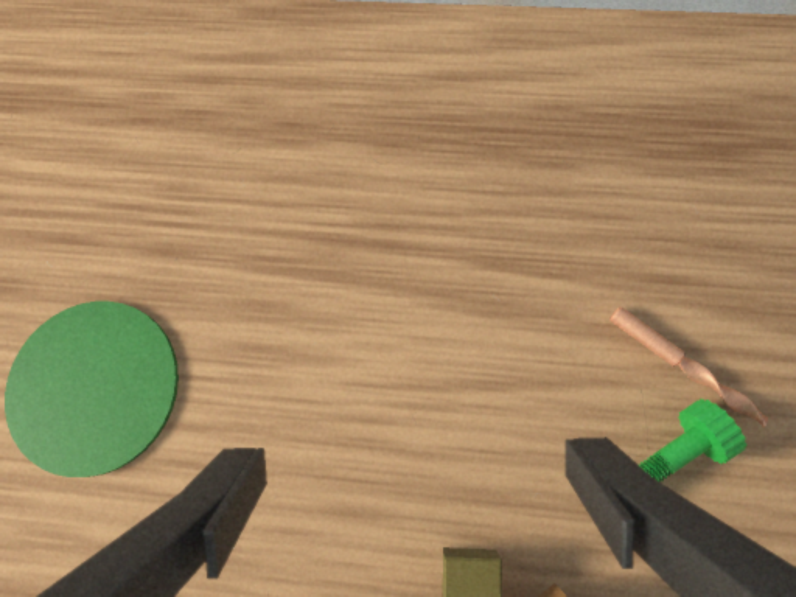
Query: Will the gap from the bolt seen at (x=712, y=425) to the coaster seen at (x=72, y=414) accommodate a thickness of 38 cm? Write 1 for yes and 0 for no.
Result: 0
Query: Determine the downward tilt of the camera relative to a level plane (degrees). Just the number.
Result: 75
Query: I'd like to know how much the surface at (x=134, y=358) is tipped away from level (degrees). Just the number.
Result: 0
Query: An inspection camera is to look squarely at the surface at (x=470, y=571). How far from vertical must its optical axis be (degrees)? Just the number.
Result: 0
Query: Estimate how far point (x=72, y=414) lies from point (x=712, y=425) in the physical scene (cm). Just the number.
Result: 32
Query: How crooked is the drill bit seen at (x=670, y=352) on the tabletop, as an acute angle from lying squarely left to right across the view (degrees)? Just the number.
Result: 40
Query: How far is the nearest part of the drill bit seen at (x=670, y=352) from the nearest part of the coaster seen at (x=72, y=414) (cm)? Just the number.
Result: 23
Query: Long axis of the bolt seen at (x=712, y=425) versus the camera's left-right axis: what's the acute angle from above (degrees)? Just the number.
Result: 32
